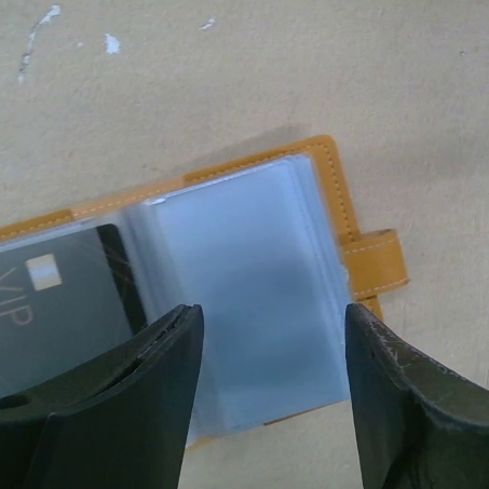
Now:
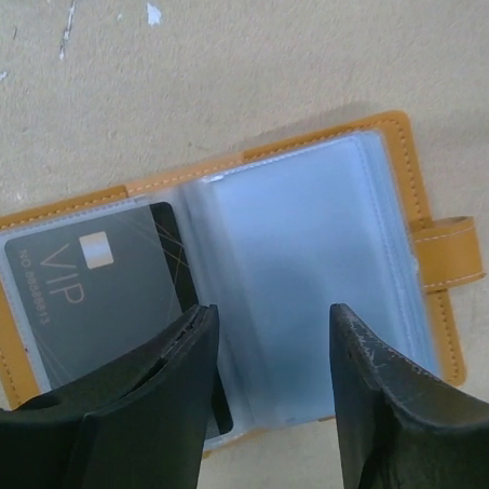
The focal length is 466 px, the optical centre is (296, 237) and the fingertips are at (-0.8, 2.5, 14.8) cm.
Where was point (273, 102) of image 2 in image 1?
[224, 128]
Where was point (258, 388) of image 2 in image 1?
[205, 396]
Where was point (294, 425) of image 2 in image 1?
[240, 431]
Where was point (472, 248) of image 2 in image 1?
[396, 257]
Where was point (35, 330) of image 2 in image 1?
out of view
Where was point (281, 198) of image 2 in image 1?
[225, 217]
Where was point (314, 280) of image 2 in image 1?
[254, 293]
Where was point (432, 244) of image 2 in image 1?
[360, 255]
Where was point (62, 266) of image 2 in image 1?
[9, 289]
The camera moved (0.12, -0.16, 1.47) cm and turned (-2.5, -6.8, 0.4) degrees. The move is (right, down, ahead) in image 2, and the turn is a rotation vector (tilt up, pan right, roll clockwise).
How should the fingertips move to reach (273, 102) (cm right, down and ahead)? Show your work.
In image 1: (224, 128)
Lens distortion: small
Corrected for the turn = (224, 128) rotated by (2.5, 6.8, -0.4) degrees = (279, 108)
Parallax in x = 279 − 273 = 6 px, too small to triangulate
Depth ≈ 16.7 cm
Right of the camera = (x − centre x) × depth / focal length = (273 − 296) × 16.7 / 466 = -0.8 cm
Down from the camera = (y − centre y) × depth / focal length = (102 − 237) × 16.7 / 466 = -4.8 cm
Offset = (right, down, depth) − fingertips = (-0.8, -4.8, 16.7) − (-0.8, 2.5, 14.8) = (0.0, -7.3, 1.9) cm
If I closed now, would that point be between the fingertips? no
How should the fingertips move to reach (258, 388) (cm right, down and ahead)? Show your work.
In image 1: (205, 396)
Lens distortion: small
Corrected for the turn = (205, 396) rotated by (2.5, 6.8, -0.4) degrees = (263, 372)
Parallax in y = 372 − 388 = -16 px
Pixels from centre = 372 − 237 = 135 px
Depth = (focal length × move down − pixels from centre × move ahead) / parallax = (466 × (-0.16) − 135 × 1.47) / (-16) = (-74.56 − 198.45) / (-16) = -273.01 / (-16) = 17.1 cm
Right of the camera = (x − centre x) × depth / focal length = (258 − 296) × 17.1 / 466 = -1.4 cm
Down from the camera = (y − centre y) × depth / focal length = (388 − 237) × 17.1 / 466 = 5.5 cm
Offset = (right, down, depth) − fingertips = (-1.4, 5.5, 17.1) − (-0.8, 2.5, 14.8) = (-0.6, 3.0, 2.3) cm
If I closed now, would that point be between the fingertips? no
